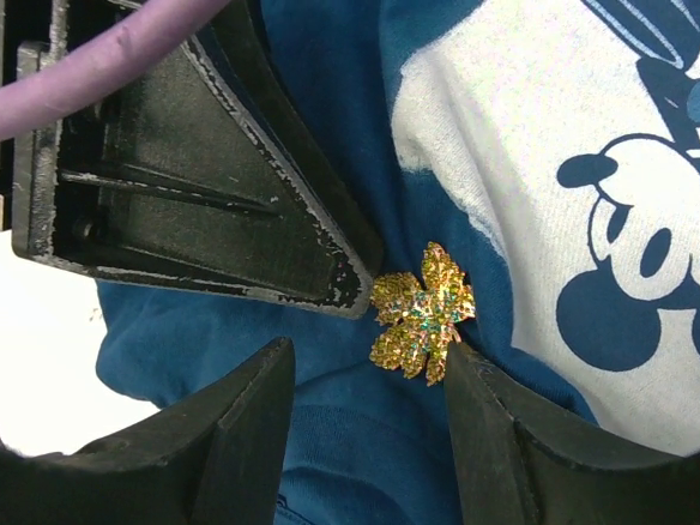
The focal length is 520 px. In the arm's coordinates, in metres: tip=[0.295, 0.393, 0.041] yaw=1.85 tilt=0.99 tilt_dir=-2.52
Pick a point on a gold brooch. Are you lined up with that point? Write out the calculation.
Gold brooch: at (424, 312)
Going straight down, the gripper lands at: (401, 345)
Offset right in the image ~ 0.008 m
Offset up in the image ~ 0.011 m
Image right, in the arm's axes = (cos(yaw), sin(yaw)) = (cos(1.85), sin(1.85)) = (-0.276, 0.961)
Image up, in the arm's axes = (-sin(yaw), cos(yaw)) = (-0.961, -0.276)
Move = offset right * image right + offset up * image up = 0.008 * (-0.276, 0.961) + 0.011 * (-0.961, -0.276) = (-0.013, 0.005) m
Goal = tip + move = (0.295, 0.393) + (-0.013, 0.005) = (0.282, 0.398) m
Length of the move = sqrt((-0.013)**2 + 0.005**2) = 0.014 m
Lined up (within 0.02 m)? 0.014 < 0.02, so yes
